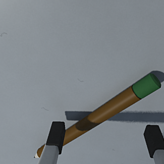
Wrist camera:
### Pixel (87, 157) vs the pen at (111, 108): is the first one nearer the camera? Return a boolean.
False

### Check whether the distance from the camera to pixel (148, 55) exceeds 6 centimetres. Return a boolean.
True

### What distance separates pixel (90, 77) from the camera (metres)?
Roughly 0.094 metres.

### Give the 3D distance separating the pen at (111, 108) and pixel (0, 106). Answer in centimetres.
About 8.0 centimetres.

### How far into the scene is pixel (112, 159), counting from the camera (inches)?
Approximately 6.6 inches.

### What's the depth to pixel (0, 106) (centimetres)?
I'd say 11.7 centimetres.

